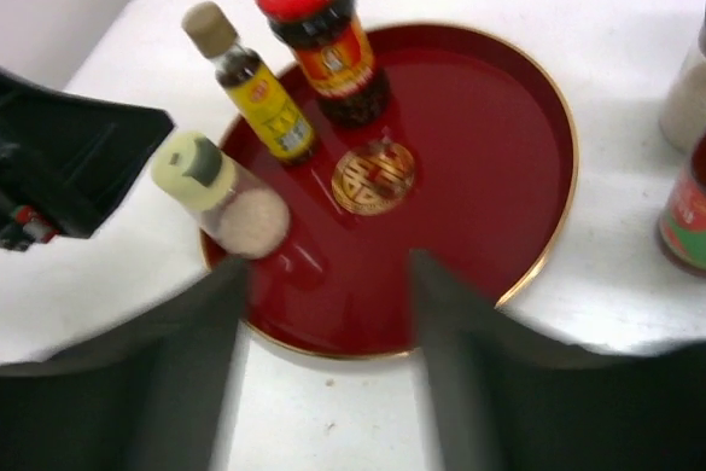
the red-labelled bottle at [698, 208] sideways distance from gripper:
right by 18 cm
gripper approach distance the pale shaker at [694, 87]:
15 cm
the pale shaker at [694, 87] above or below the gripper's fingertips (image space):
above
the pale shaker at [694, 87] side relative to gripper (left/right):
right
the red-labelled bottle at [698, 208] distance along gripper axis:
6 cm
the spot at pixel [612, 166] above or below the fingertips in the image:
above
